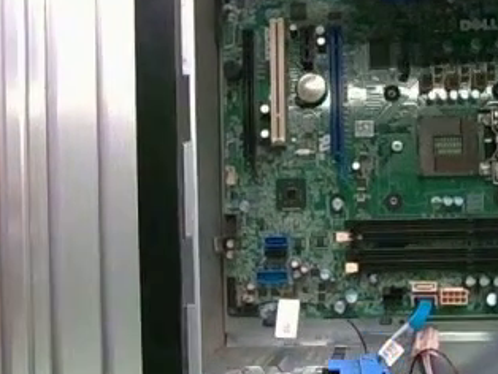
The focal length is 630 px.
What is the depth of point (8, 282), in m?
0.48
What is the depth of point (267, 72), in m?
0.44
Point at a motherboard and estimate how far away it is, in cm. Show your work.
Position in the image: (403, 138)
Opposite edges: (404, 2), (404, 308)
Apparent size = 308 − 2 = 306 px
True size ≈ 21.5 cm
Depth = focal length × true size ÷ apparent size = 630 × 21.5 ÷ 306 = 44.3 cm
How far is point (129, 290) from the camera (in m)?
0.47
